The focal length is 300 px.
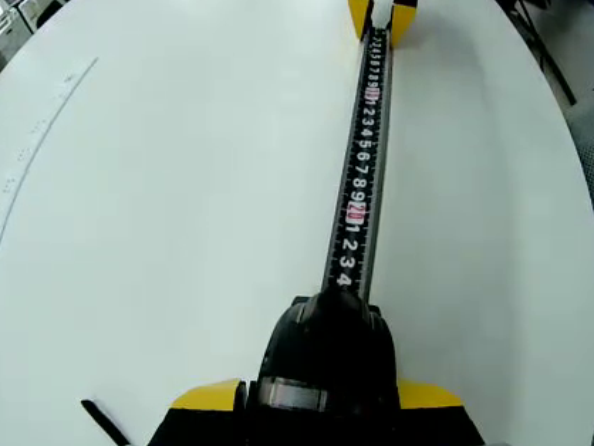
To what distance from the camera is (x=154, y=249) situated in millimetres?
188

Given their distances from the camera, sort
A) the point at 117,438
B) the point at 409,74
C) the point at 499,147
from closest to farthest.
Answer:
the point at 117,438
the point at 499,147
the point at 409,74

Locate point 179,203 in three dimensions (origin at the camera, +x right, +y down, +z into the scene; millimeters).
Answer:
(-82, -14, 199)

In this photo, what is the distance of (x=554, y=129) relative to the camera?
0.661 feet

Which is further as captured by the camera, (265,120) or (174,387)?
(265,120)

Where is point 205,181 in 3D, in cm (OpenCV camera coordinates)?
(-6.5, -2.9, 20.4)

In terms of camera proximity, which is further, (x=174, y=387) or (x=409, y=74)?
(x=409, y=74)

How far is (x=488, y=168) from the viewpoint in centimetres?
19.0

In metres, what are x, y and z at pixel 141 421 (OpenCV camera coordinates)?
(-0.105, 0.125, 0.144)

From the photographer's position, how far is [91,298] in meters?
0.178

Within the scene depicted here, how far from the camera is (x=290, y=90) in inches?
9.12

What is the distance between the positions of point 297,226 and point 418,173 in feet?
0.295

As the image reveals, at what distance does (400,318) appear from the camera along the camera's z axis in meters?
0.158

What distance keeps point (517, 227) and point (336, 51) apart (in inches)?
8.63

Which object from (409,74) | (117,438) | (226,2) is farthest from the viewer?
(226,2)

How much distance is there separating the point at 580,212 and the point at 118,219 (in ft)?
1.225

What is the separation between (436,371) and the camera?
0.471 ft

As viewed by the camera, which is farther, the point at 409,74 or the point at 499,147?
the point at 409,74

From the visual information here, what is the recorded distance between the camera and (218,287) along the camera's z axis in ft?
0.572

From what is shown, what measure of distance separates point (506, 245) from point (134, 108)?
1.099ft

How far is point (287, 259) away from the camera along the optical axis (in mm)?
177

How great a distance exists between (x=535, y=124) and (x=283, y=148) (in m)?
0.233

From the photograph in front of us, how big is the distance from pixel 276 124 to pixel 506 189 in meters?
0.180
